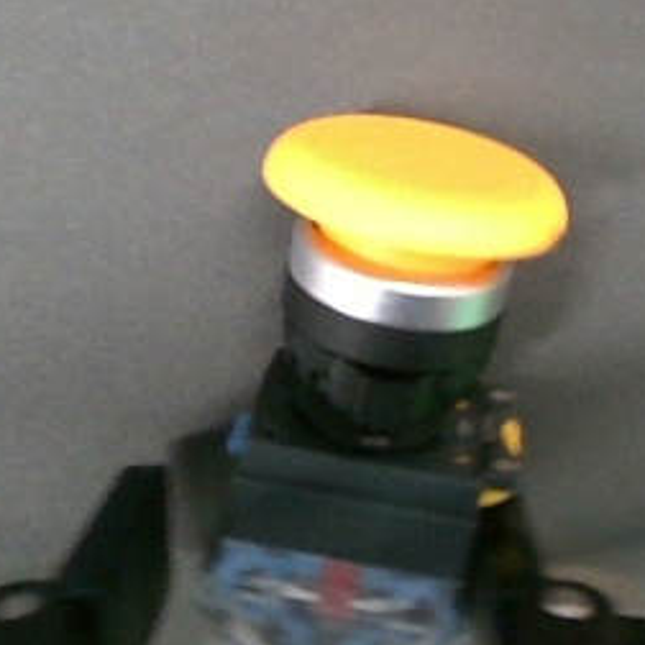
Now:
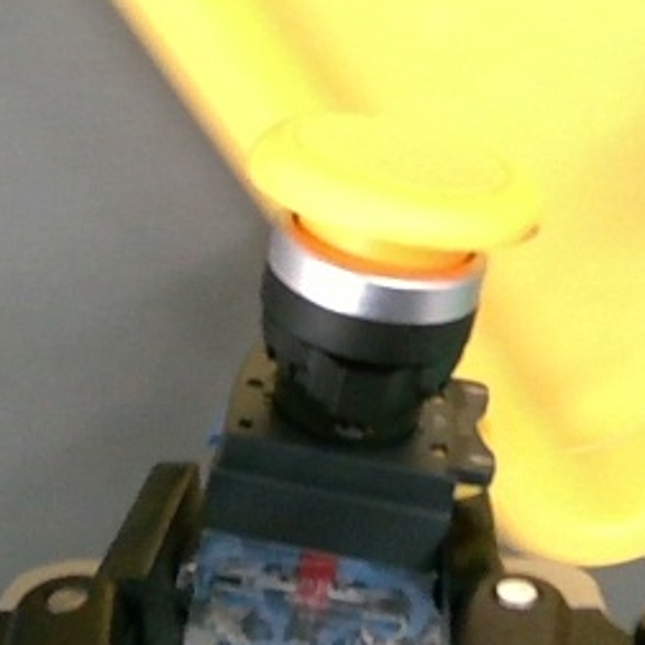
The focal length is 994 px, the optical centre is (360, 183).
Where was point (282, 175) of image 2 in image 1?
moved
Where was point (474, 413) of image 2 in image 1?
moved
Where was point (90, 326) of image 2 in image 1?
[606, 161]
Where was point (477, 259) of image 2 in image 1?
moved
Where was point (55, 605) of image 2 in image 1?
on the gripper
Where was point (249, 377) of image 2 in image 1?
moved
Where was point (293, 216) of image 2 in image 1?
moved
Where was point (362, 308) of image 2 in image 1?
moved
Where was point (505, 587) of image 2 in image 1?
on the gripper
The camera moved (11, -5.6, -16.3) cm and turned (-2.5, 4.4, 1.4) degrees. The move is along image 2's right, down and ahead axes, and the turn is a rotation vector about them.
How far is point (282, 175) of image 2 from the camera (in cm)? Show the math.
Same point in image 1: it moved, so can't triangulate
Estimated depth ≈ 12.5 cm
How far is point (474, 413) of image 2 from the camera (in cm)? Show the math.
Same point in image 1: it moved, so can't triangulate
Estimated depth ≈ 14.9 cm
